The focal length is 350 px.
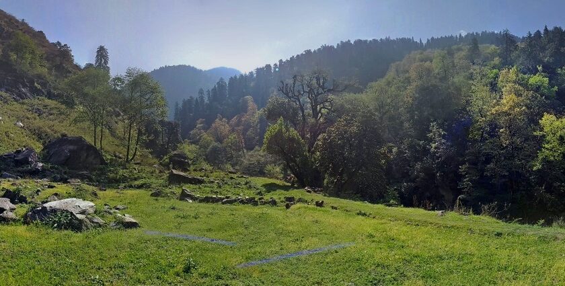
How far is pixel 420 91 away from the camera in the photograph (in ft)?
209

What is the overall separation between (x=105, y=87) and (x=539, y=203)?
5433cm

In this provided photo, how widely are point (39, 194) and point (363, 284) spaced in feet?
65.0

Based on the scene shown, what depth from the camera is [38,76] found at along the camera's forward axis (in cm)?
6975

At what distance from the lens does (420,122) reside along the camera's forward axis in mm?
60531

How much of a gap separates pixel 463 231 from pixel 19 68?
255 ft

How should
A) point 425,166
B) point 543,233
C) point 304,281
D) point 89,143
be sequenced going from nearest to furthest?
point 304,281 < point 543,233 < point 89,143 < point 425,166

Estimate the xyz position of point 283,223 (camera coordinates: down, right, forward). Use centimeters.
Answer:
(419, 5, 1847)

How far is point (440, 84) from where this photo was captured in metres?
63.2

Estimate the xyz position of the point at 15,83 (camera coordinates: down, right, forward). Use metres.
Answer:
(-10.34, -46.20, 60.91)

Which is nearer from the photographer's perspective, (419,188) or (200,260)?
(200,260)

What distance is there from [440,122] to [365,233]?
43.8m

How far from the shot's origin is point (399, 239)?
587 inches

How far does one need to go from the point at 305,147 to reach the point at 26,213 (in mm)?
28801

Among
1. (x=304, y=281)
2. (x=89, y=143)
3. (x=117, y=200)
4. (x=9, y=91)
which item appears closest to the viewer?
(x=304, y=281)

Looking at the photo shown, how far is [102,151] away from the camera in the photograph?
45.3 m

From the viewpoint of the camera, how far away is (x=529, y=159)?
40.3 m

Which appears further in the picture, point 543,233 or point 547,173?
point 547,173

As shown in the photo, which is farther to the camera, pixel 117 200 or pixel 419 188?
pixel 419 188

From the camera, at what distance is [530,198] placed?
40.6 metres

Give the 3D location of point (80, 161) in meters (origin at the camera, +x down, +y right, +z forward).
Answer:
(1.86, -20.02, 34.91)

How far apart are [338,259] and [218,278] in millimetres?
4412

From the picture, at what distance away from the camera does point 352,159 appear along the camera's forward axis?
36500mm
